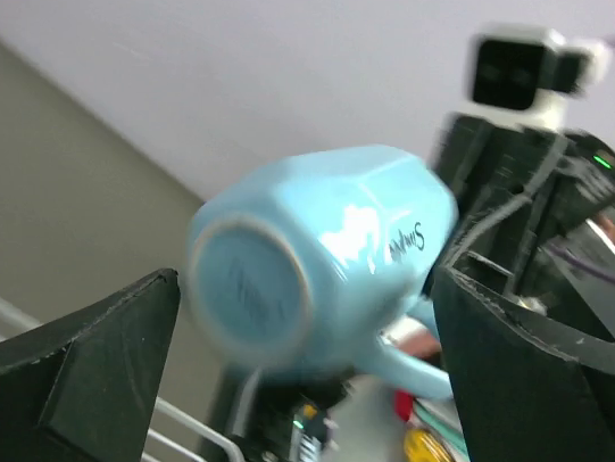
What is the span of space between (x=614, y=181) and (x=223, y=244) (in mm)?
275

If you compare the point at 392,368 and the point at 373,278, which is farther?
the point at 392,368

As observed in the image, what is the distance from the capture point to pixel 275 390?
1.837 ft

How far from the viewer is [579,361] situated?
0.07m

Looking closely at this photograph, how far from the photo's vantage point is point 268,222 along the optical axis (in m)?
0.12

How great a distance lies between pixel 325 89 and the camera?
66.7 centimetres

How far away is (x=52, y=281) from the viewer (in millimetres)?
481

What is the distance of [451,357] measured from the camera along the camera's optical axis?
130 millimetres

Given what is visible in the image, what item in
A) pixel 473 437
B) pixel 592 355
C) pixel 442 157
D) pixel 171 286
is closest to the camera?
pixel 592 355

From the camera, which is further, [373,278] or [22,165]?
[22,165]

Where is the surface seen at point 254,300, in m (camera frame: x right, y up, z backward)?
(-0.015, -0.019, -0.124)

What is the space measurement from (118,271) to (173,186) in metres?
0.22

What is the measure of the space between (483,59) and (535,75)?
0.03 meters

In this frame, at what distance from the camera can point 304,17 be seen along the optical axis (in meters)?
0.62

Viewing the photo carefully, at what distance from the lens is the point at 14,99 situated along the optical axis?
1.960ft

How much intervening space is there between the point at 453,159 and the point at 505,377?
0.15 metres

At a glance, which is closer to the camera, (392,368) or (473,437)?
(473,437)

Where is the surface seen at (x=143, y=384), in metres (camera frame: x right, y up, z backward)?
(-0.044, -0.041, -0.119)

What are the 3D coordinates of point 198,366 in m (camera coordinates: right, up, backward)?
(-0.135, -0.168, -0.551)

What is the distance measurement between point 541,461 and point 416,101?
2.108ft

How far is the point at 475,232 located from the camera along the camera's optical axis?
0.19 meters

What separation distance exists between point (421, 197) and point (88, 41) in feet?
2.23

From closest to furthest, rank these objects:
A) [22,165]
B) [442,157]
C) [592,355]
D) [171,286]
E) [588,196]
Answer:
[592,355]
[171,286]
[442,157]
[588,196]
[22,165]
